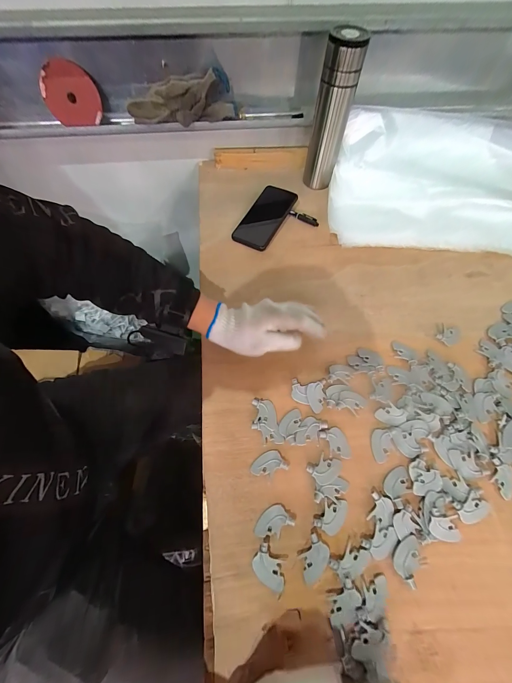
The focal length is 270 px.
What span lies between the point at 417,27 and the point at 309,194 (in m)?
0.329

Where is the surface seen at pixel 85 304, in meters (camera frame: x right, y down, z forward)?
(-0.505, -0.111, 0.786)

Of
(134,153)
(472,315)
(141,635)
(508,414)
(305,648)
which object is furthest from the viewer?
(134,153)

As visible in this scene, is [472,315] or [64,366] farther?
[64,366]

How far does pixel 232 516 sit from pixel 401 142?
75.6cm

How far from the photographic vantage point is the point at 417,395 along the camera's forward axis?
1.305ft

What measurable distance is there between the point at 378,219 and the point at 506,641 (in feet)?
2.060

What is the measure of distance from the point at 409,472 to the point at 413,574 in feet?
0.354

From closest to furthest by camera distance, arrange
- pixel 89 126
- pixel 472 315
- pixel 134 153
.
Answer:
pixel 472 315 → pixel 89 126 → pixel 134 153

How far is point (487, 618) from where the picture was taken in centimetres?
29.7

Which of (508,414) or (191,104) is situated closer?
(508,414)

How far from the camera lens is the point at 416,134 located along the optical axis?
565 millimetres

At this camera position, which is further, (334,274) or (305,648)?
(334,274)

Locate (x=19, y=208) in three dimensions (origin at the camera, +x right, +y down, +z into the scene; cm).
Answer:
(-22.1, -12.5, 24.9)

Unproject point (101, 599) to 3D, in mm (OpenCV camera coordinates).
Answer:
(-206, 343, 354)

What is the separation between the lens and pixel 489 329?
0.454m

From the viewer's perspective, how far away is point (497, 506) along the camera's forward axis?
0.342m

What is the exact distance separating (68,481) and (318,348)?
0.365 m

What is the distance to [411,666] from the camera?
0.280 m

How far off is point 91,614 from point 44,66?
86.2cm

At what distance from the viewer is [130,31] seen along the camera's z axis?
0.448m

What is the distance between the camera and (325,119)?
1.758 feet

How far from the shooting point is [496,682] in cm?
27.4
